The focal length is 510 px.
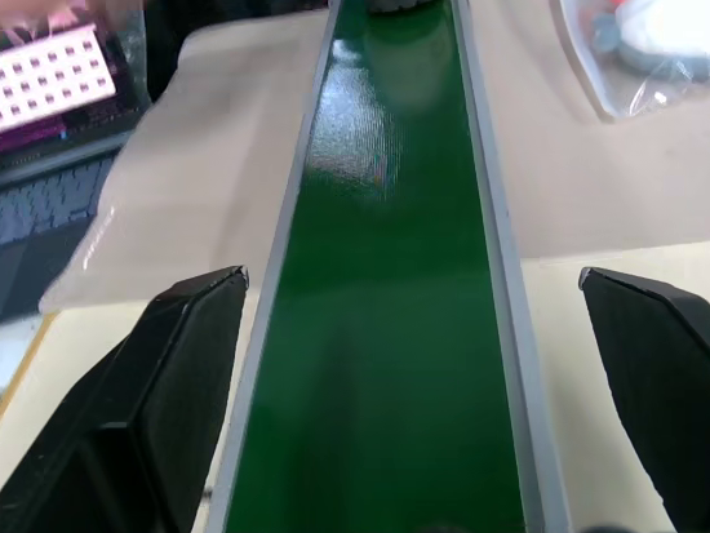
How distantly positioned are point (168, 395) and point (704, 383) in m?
0.071

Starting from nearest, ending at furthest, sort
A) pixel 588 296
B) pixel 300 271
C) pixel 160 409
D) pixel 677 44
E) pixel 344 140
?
pixel 160 409 → pixel 588 296 → pixel 300 271 → pixel 344 140 → pixel 677 44

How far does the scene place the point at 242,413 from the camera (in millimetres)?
133

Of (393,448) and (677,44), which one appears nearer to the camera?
(393,448)

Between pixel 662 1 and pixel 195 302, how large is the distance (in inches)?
14.35

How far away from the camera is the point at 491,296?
14.7 cm

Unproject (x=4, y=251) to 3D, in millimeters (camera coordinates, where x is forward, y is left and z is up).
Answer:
(471, 323, 14)

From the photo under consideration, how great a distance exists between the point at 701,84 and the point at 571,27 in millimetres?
97

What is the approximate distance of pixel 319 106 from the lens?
0.247 metres

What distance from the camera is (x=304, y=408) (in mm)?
131

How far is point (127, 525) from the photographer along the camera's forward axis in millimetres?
63

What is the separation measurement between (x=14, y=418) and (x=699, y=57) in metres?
0.432

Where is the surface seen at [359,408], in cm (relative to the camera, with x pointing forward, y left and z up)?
(12.8, -0.1, -3.6)

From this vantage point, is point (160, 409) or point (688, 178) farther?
point (688, 178)

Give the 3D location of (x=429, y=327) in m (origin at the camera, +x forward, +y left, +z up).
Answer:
(0.142, -0.021, -0.017)

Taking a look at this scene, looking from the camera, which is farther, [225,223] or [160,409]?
[225,223]

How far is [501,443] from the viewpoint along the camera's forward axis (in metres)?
0.117

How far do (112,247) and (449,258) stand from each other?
248 mm

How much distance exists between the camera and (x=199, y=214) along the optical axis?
0.327 metres

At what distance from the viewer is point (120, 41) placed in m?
0.559

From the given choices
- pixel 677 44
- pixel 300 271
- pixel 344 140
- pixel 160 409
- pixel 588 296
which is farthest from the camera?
pixel 677 44

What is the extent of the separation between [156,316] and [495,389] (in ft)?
0.281

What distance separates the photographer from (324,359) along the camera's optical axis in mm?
140
